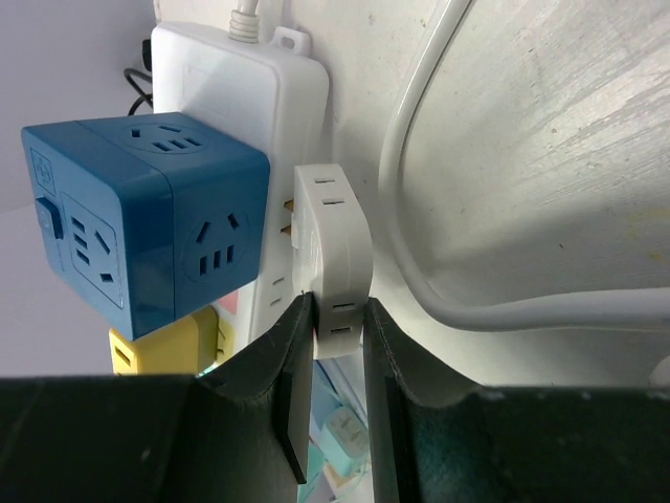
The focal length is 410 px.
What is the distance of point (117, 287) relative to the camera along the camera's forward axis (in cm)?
13.0

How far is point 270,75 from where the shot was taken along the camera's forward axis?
0.138 meters

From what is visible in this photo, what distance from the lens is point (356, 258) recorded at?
0.132 meters

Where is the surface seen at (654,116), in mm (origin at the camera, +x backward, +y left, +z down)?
(-71, -54, -25)

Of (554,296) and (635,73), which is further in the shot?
(554,296)

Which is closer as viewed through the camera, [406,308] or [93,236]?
[93,236]

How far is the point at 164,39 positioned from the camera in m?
0.169

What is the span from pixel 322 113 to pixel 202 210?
6.0cm

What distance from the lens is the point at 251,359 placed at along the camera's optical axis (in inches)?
3.47

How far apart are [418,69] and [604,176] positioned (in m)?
0.059

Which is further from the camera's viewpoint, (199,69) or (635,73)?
(199,69)

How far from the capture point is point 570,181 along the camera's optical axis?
0.090 m

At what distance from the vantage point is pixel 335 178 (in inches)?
5.72

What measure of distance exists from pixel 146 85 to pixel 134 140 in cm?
47.4

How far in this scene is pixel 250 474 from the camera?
60 mm

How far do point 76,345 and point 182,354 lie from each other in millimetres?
646

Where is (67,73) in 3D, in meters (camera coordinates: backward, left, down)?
(-0.463, 0.314, -0.210)

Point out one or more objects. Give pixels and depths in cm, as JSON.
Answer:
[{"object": "small white plug", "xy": [333, 245], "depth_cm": 12.9}, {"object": "blue cube adapter", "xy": [147, 220], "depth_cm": 12.0}]
